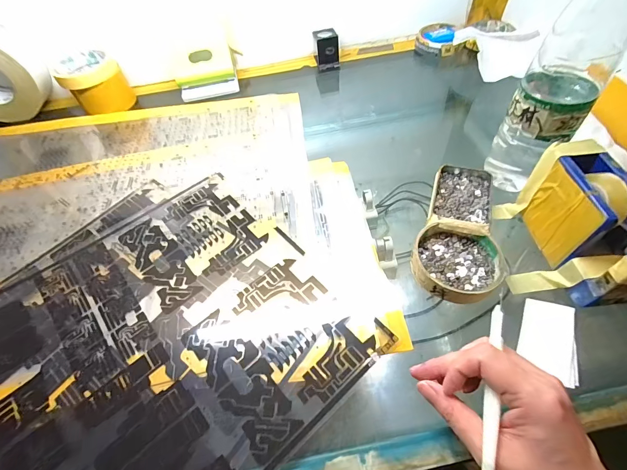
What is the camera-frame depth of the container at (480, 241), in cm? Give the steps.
Edge pixels: (410, 262), (505, 262)
Actual size parallel to the image plane ≈ 9.2 cm
Apparent size = 505 - 410 = 95 px
Focal length ≈ 320 px
Distance = focal length × actual size / apparent size = 320 × 9.2 / 95 = 31.0 cm
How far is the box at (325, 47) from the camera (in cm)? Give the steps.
Edge pixels: (324, 28), (330, 70)
Actual size parallel to the image plane ≈ 7.6 cm
Apparent size = √((330 - 324)² + (70 - 28)²) = 42 px
Distance = focal length × actual size / apparent size = 320 × 7.6 / 42 = 57.9 cm
